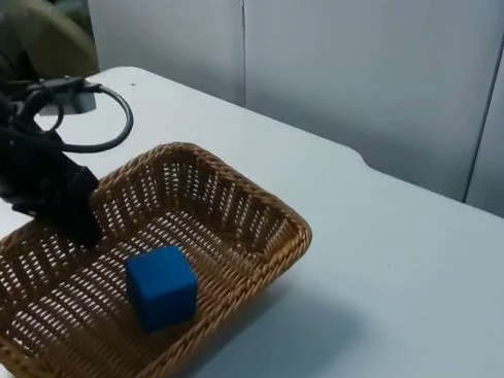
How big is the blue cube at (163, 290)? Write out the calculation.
Actual size ≈ 7.1 cm
Edge pixels: (150, 252), (175, 324)
Apparent size = sqrt((175 - 150)^2 + (324 - 252)^2) = 76 px
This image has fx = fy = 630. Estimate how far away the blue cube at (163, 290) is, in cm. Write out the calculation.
Distance from the camera = focal length * actual size / apparent size = 630 * 7.1 / 76 = 58.9 cm
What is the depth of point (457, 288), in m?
0.652
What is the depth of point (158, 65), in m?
1.159
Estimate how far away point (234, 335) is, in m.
0.599
